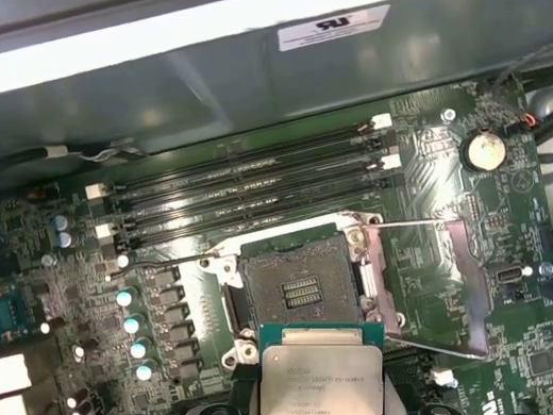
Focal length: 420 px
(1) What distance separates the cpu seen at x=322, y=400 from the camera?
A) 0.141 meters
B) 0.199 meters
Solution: A)
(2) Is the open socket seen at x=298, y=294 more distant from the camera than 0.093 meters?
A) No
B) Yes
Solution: B)
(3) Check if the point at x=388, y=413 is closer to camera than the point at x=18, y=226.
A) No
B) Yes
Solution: B)
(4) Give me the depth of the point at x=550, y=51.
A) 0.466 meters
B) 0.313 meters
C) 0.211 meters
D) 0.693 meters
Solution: C)
